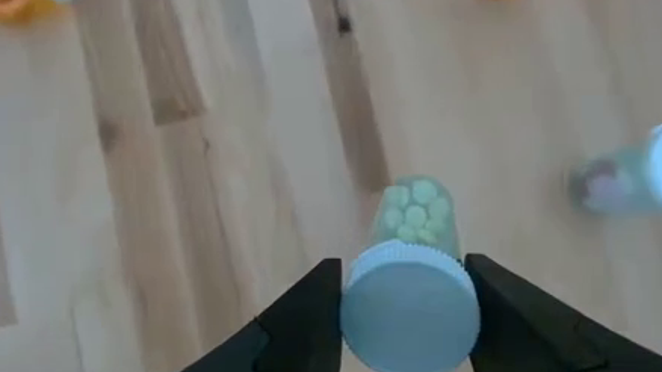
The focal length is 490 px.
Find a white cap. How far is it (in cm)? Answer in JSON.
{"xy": [408, 310], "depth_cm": 8.8}
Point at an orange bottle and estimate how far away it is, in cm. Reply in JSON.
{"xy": [21, 2], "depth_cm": 35.7}
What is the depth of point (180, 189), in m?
0.353
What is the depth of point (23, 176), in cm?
36.2
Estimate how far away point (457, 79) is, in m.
0.196
